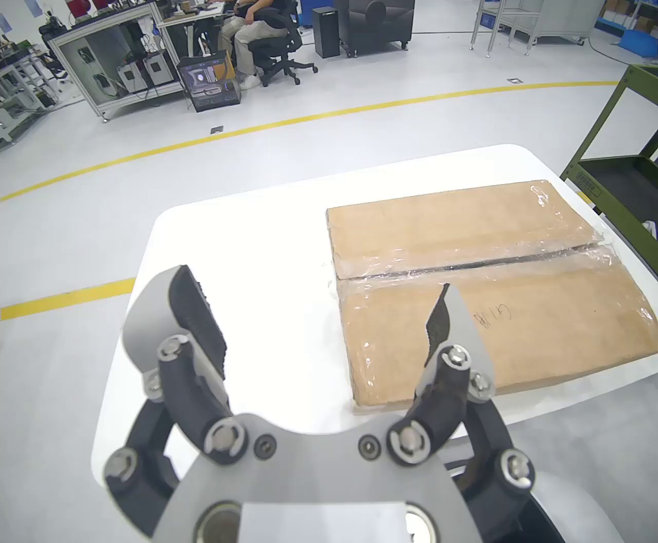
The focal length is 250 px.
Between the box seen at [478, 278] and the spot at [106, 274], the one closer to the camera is the box seen at [478, 278].
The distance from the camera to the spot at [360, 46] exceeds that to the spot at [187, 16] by 0.8 m.
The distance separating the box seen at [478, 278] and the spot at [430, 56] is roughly 3.6 m.
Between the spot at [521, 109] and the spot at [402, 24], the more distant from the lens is the spot at [402, 24].
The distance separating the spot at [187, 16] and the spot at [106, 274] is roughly 2.4 m.
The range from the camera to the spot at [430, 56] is 2.6 m.
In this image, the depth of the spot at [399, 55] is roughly 2.7 m.
